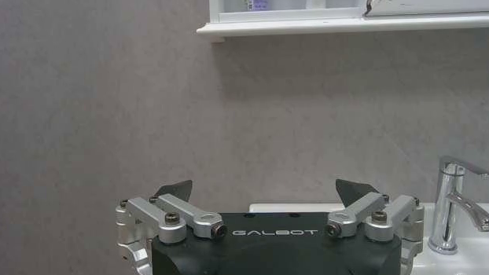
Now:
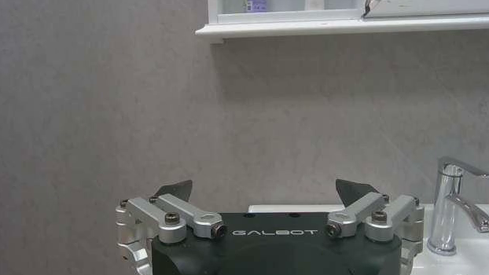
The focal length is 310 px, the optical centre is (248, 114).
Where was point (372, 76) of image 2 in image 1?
[373, 75]
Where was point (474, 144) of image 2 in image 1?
[475, 143]
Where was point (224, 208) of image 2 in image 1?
[224, 208]
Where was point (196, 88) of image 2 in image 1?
[197, 87]
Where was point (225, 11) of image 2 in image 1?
[226, 9]
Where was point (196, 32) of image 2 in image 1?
[198, 31]
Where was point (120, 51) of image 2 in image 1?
[121, 50]
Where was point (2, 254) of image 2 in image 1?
[3, 253]
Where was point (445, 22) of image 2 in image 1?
[446, 21]
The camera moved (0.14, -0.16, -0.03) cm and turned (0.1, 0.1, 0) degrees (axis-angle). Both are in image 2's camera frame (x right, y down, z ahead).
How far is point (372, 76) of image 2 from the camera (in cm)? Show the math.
In image 1: (373, 75)
Lens distortion: small
Corrected for the turn = (373, 75) rotated by (-0.1, -0.1, 0) degrees = (372, 76)
Disparity in x = 372 − 372 = 0 px, too small to triangulate
Depth ≈ 63.4 cm
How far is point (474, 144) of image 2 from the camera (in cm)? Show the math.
In image 1: (475, 143)
Lens distortion: small
Corrected for the turn = (475, 143) rotated by (-0.1, -0.1, 0) degrees = (474, 144)
Disparity in x = 474 − 474 = 0 px, too small to triangulate
Depth ≈ 63.9 cm
